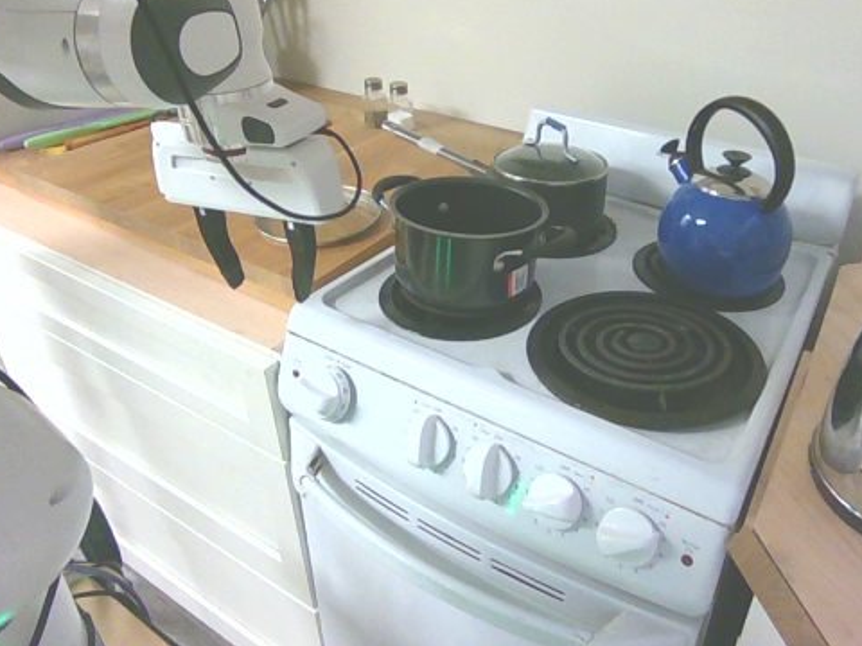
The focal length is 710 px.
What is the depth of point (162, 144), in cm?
67.6
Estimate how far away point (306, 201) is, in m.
0.635
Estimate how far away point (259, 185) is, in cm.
65.0
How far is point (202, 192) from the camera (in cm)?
68.4
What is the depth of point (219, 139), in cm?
61.4
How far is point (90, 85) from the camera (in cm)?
51.2
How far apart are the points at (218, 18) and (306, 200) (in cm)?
16.9
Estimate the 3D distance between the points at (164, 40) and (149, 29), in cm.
1.1
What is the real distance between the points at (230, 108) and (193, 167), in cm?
10.8
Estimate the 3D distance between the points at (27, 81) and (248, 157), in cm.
17.4
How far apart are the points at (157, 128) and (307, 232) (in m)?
0.181
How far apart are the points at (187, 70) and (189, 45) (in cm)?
1.8
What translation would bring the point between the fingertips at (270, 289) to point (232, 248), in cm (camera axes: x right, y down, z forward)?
-3.8, -4.3, -0.3
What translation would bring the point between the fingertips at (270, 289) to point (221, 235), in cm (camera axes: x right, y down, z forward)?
-4.3, -5.5, -1.9
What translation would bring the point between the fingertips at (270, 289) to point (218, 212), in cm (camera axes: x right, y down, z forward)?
-4.3, -7.8, -2.8
